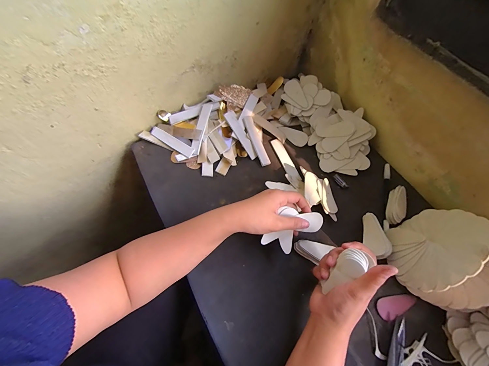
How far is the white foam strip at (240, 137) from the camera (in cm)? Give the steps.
Edges: (227, 111), (253, 159)
Physical span ≈ 11.1 cm
Span in the image = √((253 − 227)² + (159 − 111)²) = 55 px
Focal length ≈ 220 px
Depth = focal length × physical span ÷ span in the image = 220 × 11.1 ÷ 55 = 44.4 cm
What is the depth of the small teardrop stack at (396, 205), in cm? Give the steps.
Edges: (399, 185), (394, 224)
Physical span ≈ 7.2 cm
Span in the image = √((399 − 394)² + (224 − 185)²) = 39 px
Depth = focal length × physical span ÷ span in the image = 220 × 7.2 ÷ 39 = 40.6 cm
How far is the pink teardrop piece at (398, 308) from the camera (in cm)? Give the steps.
Edges: (376, 307), (416, 299)
Physical span ≈ 6.5 cm
Span in the image = √((416 − 376)² + (307 − 299)²) = 41 px
Depth = focal length × physical span ÷ span in the image = 220 × 6.5 ÷ 41 = 34.9 cm
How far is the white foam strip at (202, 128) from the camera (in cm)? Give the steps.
Edges: (208, 102), (193, 156)
Physical span ≈ 11.0 cm
Span in the image = √((208 − 193)² + (156 − 102)²) = 56 px
Depth = focal length × physical span ÷ span in the image = 220 × 11.0 ÷ 56 = 43.2 cm
